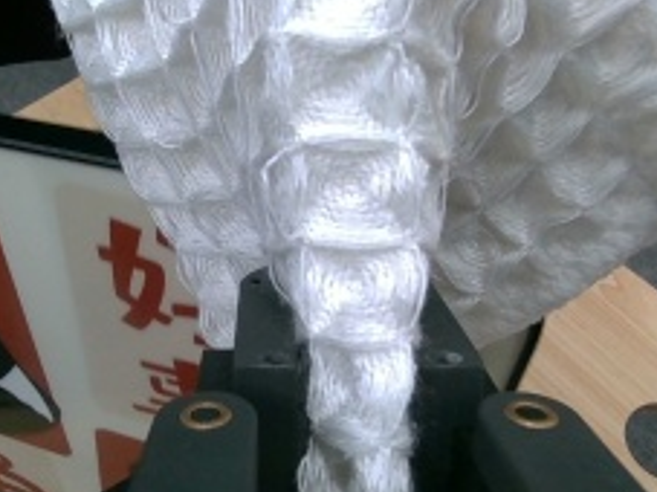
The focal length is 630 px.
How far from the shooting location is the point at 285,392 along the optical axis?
0.076 m

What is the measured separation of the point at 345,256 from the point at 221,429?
0.99 inches

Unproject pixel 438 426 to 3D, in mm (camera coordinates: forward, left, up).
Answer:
(78, -13, -22)

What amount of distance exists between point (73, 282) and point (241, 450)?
0.135 meters

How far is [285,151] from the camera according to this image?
76 mm

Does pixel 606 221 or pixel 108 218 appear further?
pixel 108 218

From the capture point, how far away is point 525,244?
103 mm

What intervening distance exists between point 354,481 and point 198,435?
2.1 cm

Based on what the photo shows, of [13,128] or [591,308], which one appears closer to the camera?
[13,128]

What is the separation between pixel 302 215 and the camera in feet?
0.250

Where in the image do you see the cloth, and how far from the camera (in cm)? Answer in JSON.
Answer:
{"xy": [392, 154], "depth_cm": 7.6}

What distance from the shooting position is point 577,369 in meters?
0.422

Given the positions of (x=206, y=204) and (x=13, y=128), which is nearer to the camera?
(x=206, y=204)

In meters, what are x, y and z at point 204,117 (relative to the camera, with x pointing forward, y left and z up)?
(0.088, 0.018, 0.018)

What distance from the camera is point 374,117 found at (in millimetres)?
76

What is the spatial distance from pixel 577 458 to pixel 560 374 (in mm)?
383

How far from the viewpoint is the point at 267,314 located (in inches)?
3.39

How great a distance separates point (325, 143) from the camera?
2.94 inches
